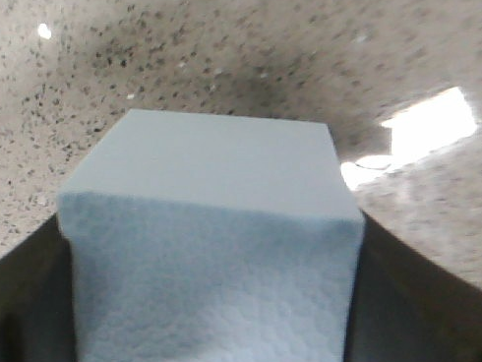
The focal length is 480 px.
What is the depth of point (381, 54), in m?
0.176
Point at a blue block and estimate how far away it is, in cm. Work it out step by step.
Pixel: (212, 227)
Edges: (71, 242), (360, 242)
Apparent span = 360 - 71 = 289 px
Physical span ~ 5.5 cm
Depth = focal length * physical span / apparent span = 480 * 5.5 / 289 = 9.1 cm
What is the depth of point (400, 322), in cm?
7.5
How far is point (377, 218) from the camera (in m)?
0.185
